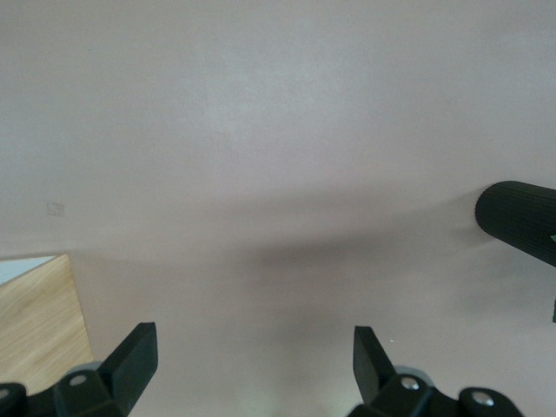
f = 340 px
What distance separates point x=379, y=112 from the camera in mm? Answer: It's about 489 mm away.
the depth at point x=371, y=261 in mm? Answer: Depth: 543 mm.
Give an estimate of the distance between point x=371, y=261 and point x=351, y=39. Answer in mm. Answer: 334 mm
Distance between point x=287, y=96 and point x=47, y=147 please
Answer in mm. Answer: About 373 mm.
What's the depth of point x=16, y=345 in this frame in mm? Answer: Its depth is about 441 mm.
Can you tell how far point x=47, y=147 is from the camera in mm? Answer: It's roughly 510 mm from the lens.
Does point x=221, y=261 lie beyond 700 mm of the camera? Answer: No.
